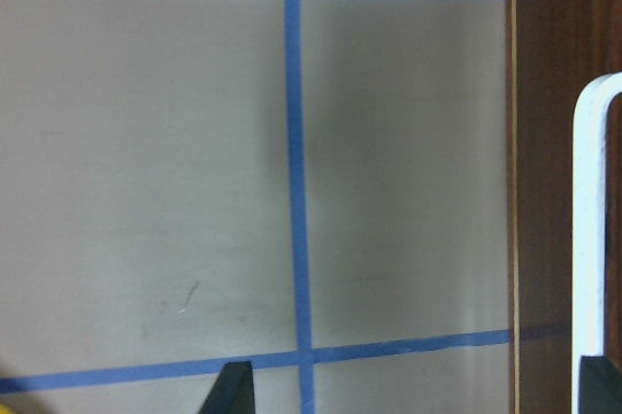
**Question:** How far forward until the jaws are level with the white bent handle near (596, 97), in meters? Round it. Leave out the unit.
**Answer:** 0.06

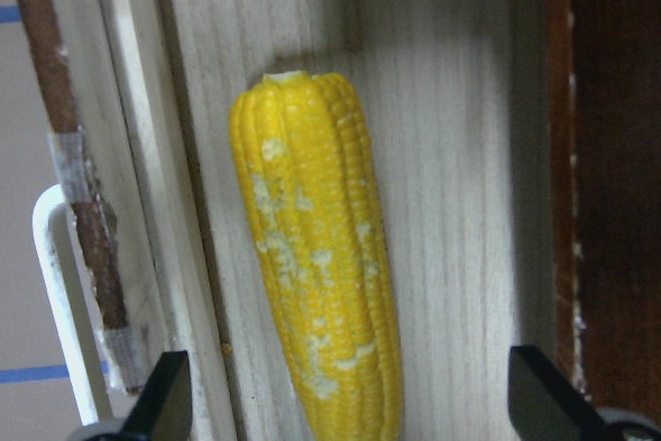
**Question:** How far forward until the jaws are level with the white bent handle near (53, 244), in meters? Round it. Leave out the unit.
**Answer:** 0.03

